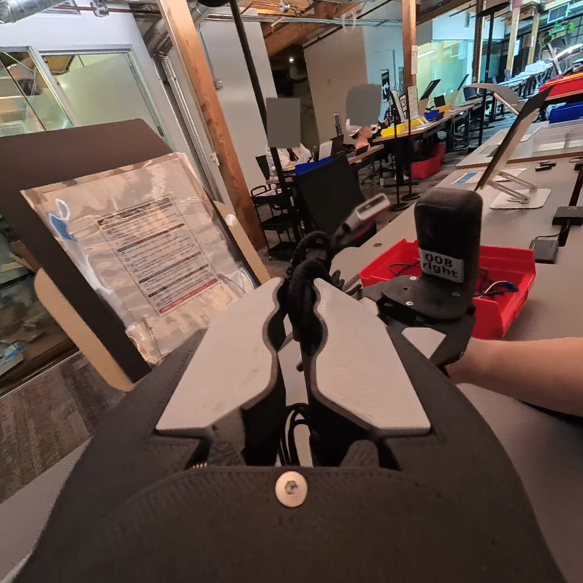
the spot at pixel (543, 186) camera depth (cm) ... 113.9
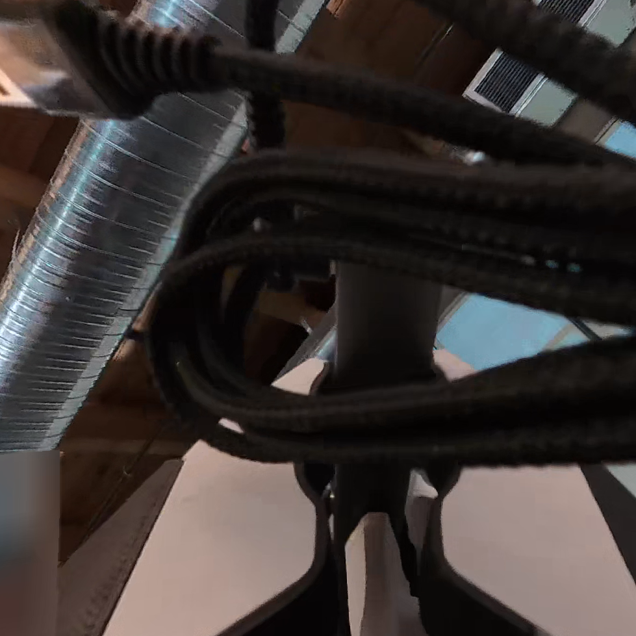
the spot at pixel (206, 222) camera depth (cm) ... 7.9
